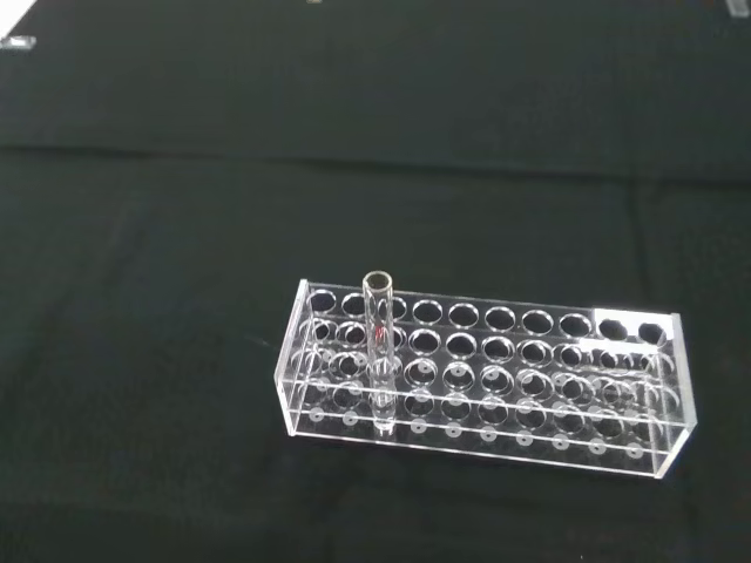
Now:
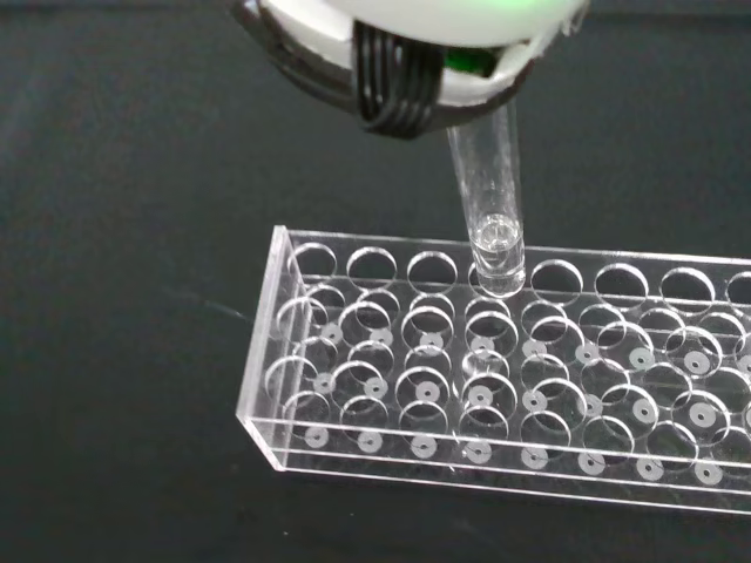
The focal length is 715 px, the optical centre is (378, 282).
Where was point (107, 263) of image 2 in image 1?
[183, 308]
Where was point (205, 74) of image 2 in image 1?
[251, 193]
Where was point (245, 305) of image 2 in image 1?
[273, 336]
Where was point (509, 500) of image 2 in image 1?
[437, 452]
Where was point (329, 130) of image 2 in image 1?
[332, 230]
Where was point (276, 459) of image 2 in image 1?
[291, 422]
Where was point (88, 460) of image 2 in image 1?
[170, 425]
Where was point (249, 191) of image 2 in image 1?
[278, 266]
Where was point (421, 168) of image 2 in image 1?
[392, 255]
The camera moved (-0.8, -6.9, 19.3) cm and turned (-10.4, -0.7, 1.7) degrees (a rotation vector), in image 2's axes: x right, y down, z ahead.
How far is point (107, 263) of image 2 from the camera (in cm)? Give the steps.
In image 1: (183, 308)
Lens distortion: small
Without the rotation = (183, 308) rotated by (10.4, 0.7, -1.7) degrees = (190, 183)
Parallax in x = 190 - 107 = 83 px
Pixels from centre = 190 - 378 = -188 px
Depth = (focal length * move right - pixels from centre * move ahead) / parallax = (715 * (-0.8) - (-188) * 19.3) / 83 = (-572 - (-3628.4)) / 83 = 3056.4 / 83 = 36.8 cm
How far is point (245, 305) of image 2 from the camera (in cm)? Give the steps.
In image 1: (273, 336)
Lens distortion: small
Without the rotation = (273, 336) rotated by (10.4, 0.7, -1.7) degrees = (281, 209)
Parallax in y = 209 - 305 = -96 px
Pixels from centre = 209 - 282 = -73 px
Depth = (focal length * move down - pixels from centre * move ahead) / parallax = (715 * (-6.9) - (-73) * 19.3) / (-96) = (-4933.5 - (-1408.9)) / (-96) = -3524.6 / (-96) = 36.7 cm
